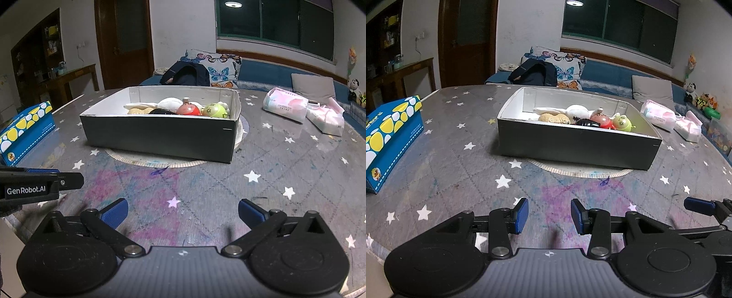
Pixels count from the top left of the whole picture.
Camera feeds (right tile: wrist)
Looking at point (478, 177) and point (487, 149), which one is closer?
point (478, 177)

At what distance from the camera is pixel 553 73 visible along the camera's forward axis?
4.118 feet

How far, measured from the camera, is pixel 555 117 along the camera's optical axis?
12.94 inches

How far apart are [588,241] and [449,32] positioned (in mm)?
2692

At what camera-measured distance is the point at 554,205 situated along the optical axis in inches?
8.62

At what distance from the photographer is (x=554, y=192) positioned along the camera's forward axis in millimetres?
236

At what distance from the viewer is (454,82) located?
201.0 cm

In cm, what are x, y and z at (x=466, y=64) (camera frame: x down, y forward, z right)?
(-133.8, 187.8, -117.9)

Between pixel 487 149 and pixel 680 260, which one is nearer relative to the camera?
pixel 680 260

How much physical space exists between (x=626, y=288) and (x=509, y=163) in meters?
0.253

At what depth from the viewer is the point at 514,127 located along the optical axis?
24.5 centimetres

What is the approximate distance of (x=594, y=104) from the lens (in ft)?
1.317

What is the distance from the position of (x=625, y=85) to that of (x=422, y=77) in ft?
9.312

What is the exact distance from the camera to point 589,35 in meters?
2.064

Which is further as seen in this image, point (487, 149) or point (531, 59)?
point (531, 59)

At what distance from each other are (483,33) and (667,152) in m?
2.411

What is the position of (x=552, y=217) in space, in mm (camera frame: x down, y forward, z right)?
(71, 204, 2)
